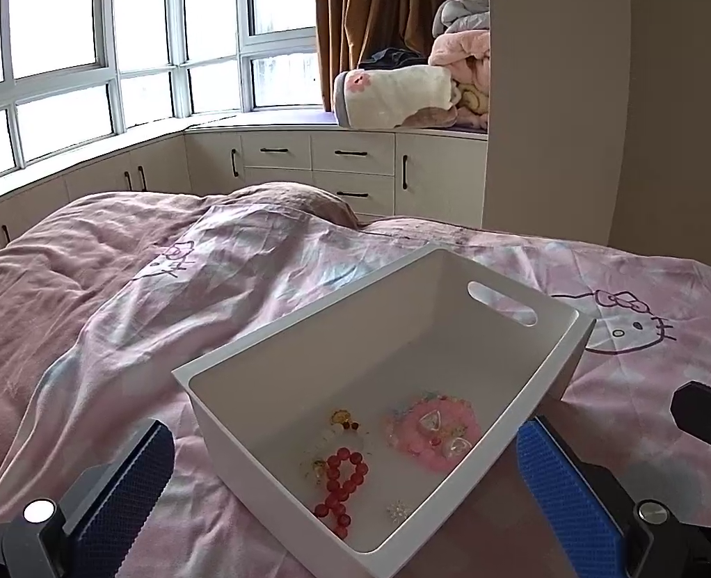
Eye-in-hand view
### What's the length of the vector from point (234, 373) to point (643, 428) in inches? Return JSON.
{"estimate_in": 14.5}

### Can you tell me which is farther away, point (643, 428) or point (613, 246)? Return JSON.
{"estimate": "point (613, 246)"}

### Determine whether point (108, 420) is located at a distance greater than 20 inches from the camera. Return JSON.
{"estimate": false}

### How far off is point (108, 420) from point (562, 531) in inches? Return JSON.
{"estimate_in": 13.8}

